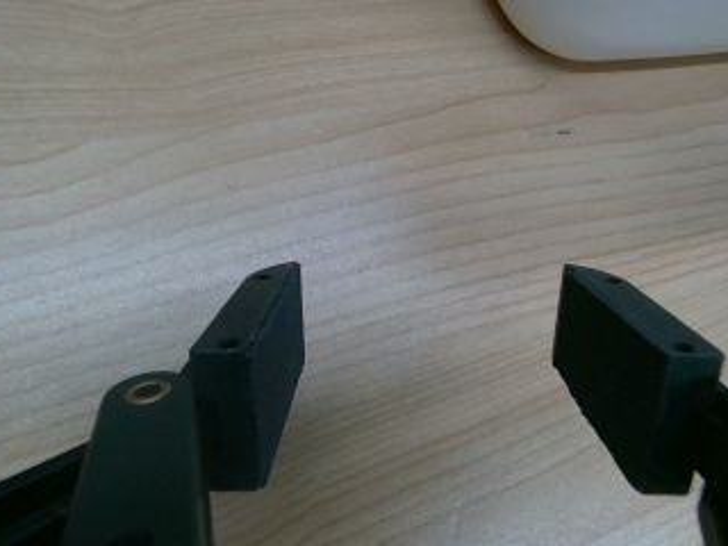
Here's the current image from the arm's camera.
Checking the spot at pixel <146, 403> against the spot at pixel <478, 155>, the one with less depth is the spot at pixel <146, 403>.
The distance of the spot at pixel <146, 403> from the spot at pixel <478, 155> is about 13 cm.
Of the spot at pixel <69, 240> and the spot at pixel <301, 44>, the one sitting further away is the spot at pixel <301, 44>.
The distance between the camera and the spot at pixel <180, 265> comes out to 13 cm.
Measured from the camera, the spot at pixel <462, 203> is 15 cm away.
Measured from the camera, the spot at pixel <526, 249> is 15 cm away.
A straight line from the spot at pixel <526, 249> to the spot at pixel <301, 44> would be 10 cm long.
